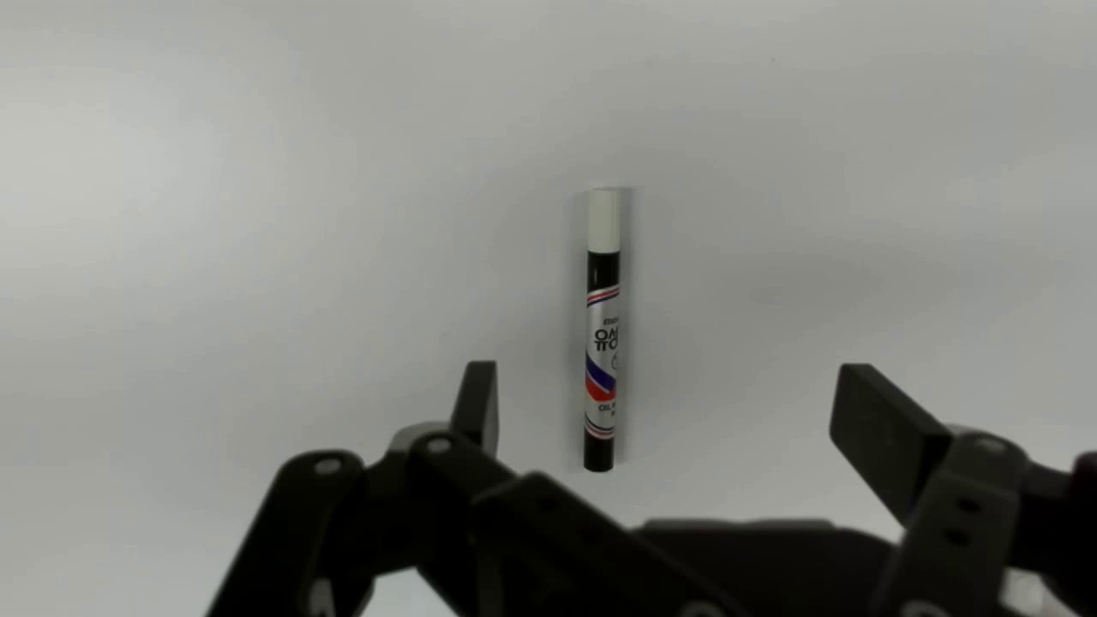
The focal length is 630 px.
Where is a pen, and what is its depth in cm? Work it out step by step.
Pixel: (603, 343)
Edge pixels: (600, 471), (604, 189)
Size in pixels = √((604 - 600)² + (471 - 189)²) = 282 px
True size ≈ 14.2 cm
Distance from the camera = focal length · true size / size in pixels = 630 · 14.2 / 282 = 31.7 cm
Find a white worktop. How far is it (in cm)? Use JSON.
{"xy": [257, 257], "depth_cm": 30.8}
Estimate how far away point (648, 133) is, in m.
0.284
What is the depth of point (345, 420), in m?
0.335
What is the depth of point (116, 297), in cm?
31.8
